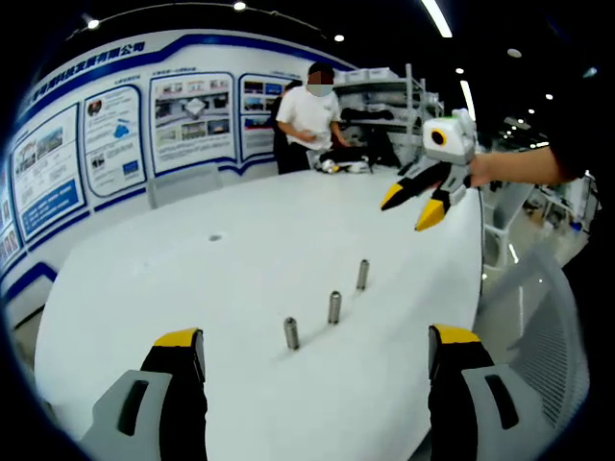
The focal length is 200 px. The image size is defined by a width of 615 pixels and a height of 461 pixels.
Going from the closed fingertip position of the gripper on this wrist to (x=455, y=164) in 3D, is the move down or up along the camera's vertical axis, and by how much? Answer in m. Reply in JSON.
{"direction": "up", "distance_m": 0.163}

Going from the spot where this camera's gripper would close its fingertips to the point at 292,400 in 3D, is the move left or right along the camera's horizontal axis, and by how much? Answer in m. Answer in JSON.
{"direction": "left", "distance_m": 0.026}

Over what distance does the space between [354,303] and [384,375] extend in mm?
133

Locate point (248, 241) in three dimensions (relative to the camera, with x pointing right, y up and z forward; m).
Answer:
(-0.164, -0.016, 0.500)

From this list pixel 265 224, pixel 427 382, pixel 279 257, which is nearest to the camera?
pixel 427 382

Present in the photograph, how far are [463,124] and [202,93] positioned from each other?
7.566 feet

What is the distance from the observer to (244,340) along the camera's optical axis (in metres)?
0.247

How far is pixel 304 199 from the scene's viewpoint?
0.810 meters

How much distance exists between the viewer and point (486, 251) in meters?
0.910

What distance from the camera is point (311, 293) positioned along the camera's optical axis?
1.113 feet

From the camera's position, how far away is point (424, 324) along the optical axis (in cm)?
26.1

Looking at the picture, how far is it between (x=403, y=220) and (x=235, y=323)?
564 mm

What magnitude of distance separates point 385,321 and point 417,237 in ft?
1.041

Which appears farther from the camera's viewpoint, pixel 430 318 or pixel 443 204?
pixel 430 318

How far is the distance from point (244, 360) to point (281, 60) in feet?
9.741

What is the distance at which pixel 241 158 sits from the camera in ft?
7.110

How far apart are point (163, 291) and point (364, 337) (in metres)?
0.377

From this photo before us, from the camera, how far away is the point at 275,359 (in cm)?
22.4

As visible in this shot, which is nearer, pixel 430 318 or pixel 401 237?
pixel 430 318

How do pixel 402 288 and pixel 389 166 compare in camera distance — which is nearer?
pixel 402 288

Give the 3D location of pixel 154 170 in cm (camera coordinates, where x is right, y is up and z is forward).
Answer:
(-157.1, 64.2, 149.0)

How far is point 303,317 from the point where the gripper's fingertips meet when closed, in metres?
0.188

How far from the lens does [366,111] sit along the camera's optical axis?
7.115ft

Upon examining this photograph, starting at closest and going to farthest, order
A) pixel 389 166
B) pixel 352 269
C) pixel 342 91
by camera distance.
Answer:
pixel 352 269, pixel 389 166, pixel 342 91

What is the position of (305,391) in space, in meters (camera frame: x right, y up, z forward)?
(-0.009, -0.180, 0.185)

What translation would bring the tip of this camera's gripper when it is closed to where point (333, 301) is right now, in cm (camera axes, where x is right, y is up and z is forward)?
(2.4, -2.8, 14.1)

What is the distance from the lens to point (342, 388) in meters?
0.187
